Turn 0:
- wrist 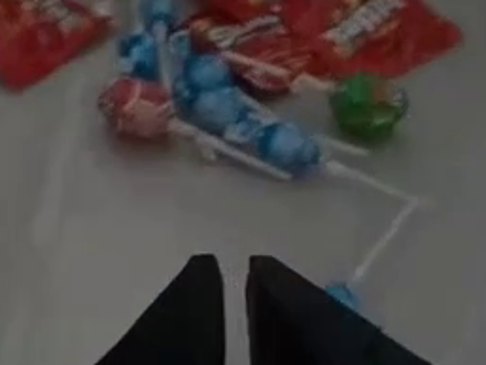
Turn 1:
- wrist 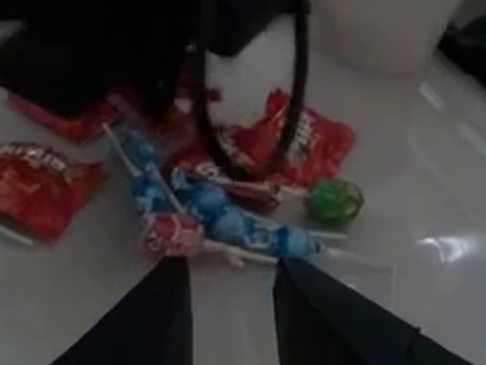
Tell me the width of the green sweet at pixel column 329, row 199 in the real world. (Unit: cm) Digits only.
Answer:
3.1
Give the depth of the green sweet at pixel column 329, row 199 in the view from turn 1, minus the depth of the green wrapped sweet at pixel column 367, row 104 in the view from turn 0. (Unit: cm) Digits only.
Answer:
8.9
